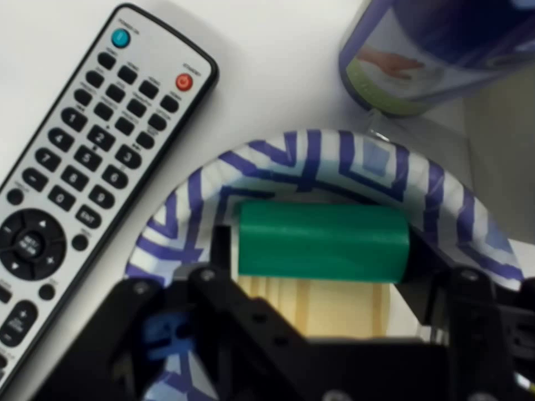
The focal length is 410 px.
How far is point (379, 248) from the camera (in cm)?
14.4
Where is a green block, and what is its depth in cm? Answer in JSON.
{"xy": [322, 240], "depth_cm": 14.5}
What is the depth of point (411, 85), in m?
0.128
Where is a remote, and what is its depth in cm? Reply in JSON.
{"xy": [57, 184], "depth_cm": 16.8}
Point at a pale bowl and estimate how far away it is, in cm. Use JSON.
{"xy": [431, 184], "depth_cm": 14.3}
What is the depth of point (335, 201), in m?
0.161
